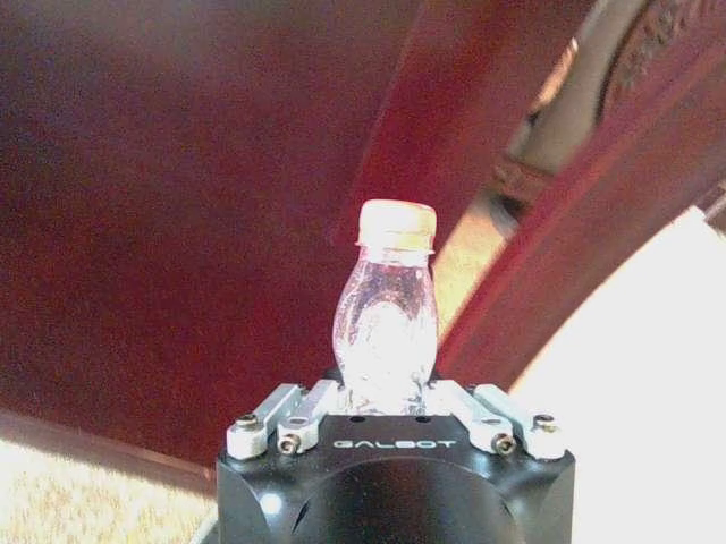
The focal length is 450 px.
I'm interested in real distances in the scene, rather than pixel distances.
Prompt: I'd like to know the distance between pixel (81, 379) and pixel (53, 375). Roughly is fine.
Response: 3 cm

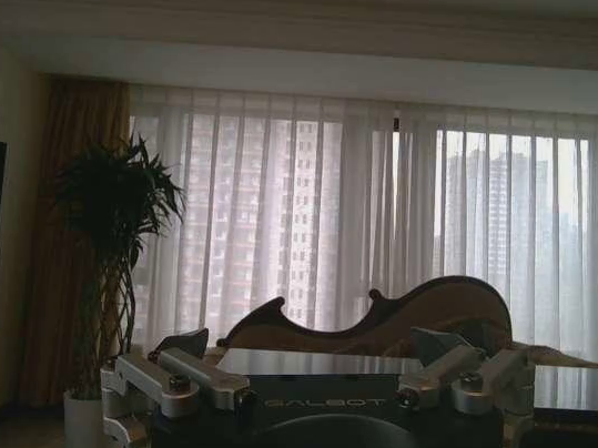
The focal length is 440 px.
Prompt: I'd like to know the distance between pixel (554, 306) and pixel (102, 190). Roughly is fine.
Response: 313 cm

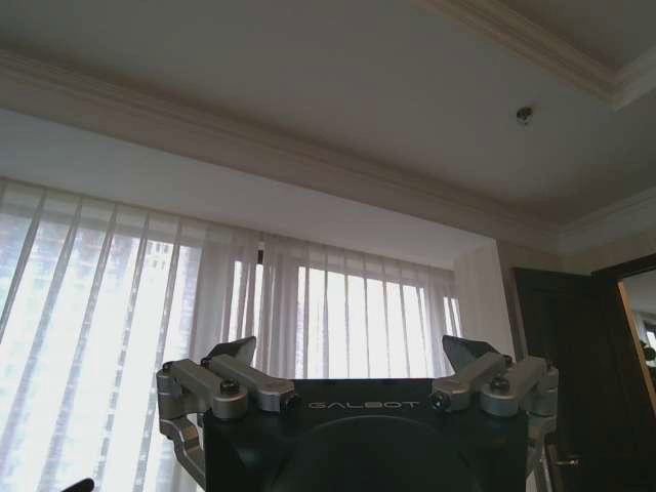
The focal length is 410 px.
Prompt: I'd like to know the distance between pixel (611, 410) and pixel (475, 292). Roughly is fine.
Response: 100 cm

